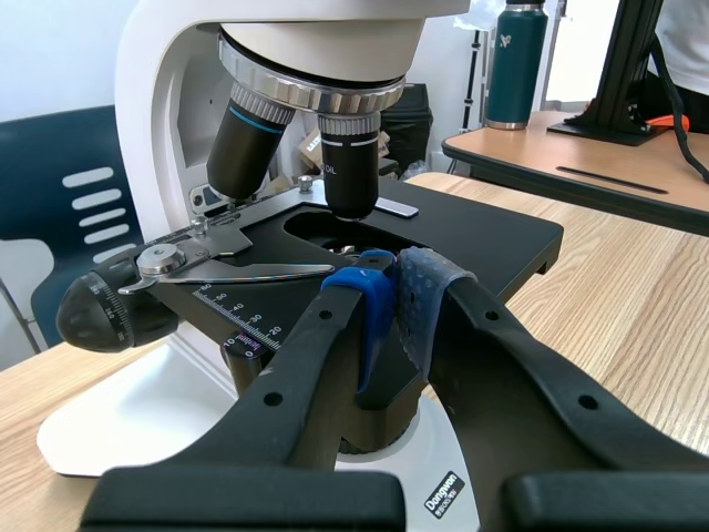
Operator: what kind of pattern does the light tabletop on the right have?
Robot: It has a streaky wood grain pattern.
Operator: Quick one: depth of the metal slide clip at (238, 269)? Measure in centimeters. Round it.
Robot: 17
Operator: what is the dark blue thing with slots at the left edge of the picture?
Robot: It's the back of a chair.
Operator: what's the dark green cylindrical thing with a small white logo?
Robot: a water bottle
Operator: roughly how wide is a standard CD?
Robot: A standard CD is about 12 cm across.
